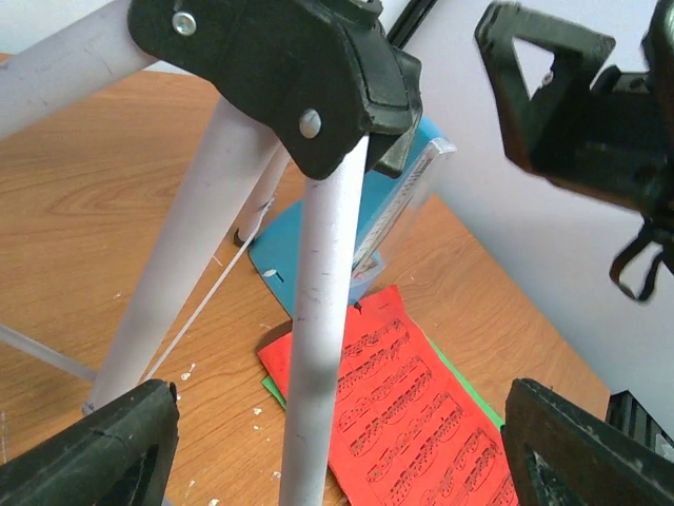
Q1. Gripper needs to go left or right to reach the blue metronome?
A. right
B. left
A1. B

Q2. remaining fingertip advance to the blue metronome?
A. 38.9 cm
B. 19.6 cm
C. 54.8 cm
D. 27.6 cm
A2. D

